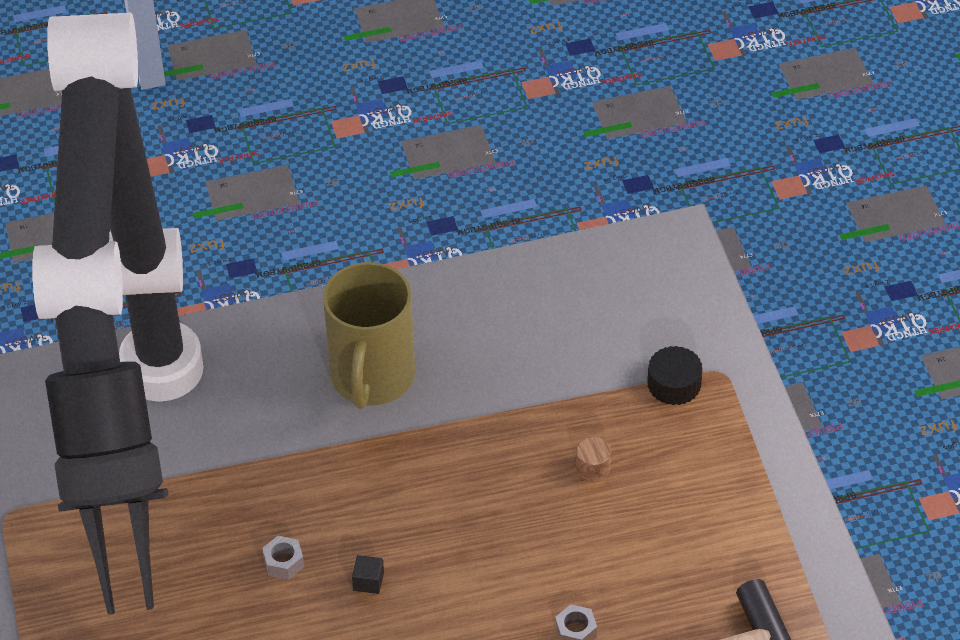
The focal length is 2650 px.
(1) Depth of the cap at <674, 375> from the viewer?
Solution: 2.43 m
(2) Tell me how far into the scene the spot at pixel <204, 95> sits, measured from the camera.
Solution: 3.98 m
(3) what's the real distance the nut at <283, 548> to the spot at pixel <648, 1>
Solution: 1.94 m
(4) Of the spot at pixel <360, 123> and the nut at <283, 548>, which lies nearer to the camera?
Solution: The nut at <283, 548>
